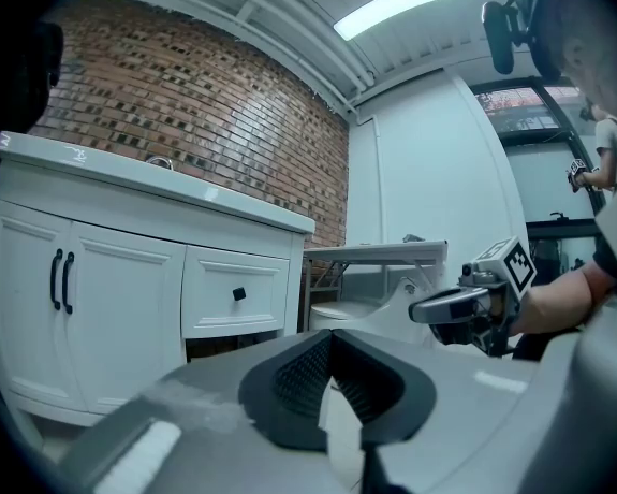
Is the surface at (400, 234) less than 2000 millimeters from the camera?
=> yep
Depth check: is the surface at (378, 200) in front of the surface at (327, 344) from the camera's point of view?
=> nope
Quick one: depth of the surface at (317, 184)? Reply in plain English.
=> The distance from the camera to the surface at (317, 184) is 1244 millimeters.
